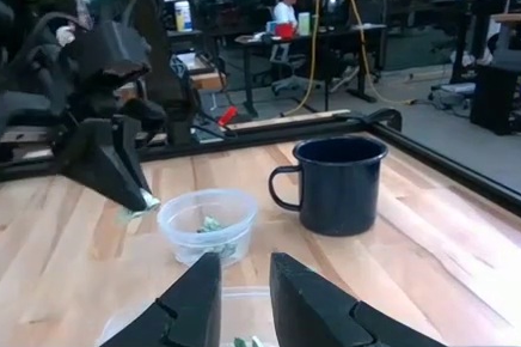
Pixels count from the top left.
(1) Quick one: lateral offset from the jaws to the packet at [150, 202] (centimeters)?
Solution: 6.5 cm to the left
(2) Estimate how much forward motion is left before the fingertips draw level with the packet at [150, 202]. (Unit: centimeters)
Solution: 19.9 cm
